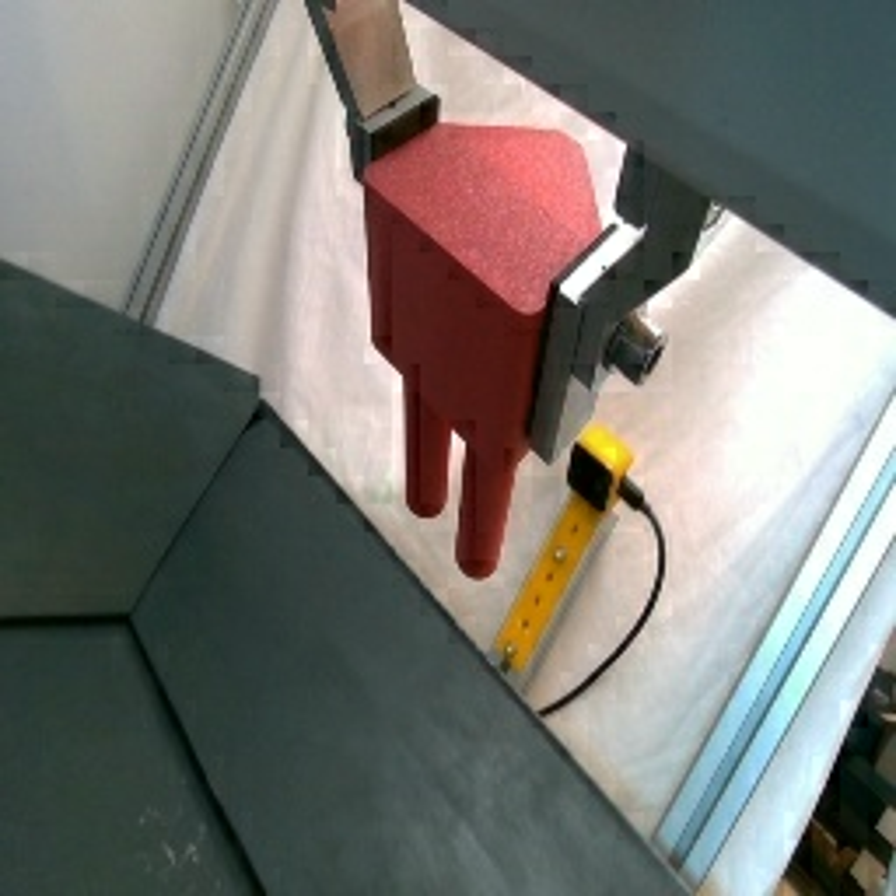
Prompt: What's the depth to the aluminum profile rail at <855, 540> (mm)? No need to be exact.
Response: 399 millimetres

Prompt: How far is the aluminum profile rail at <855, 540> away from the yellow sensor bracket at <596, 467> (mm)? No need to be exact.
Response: 188 millimetres

